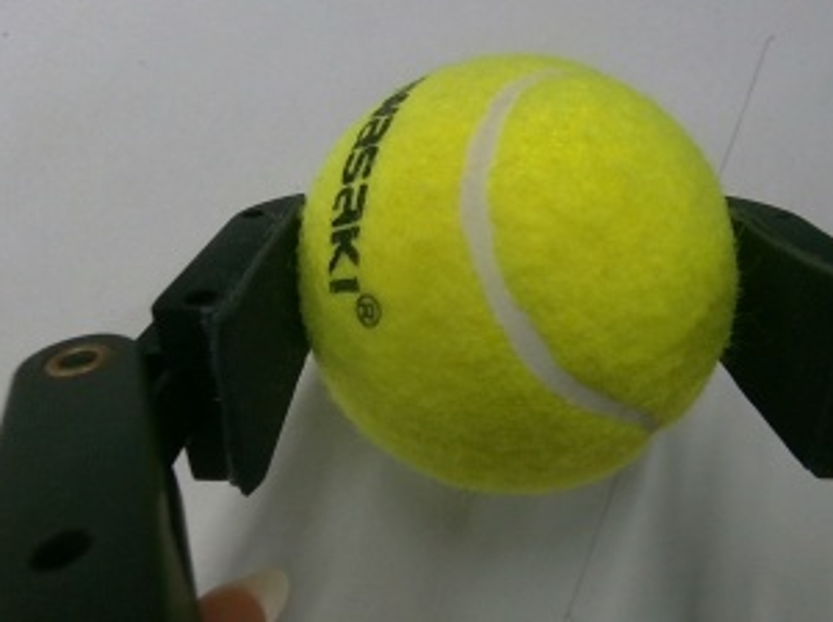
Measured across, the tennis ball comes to 0.06 metres.
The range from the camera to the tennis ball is 0.07 metres.
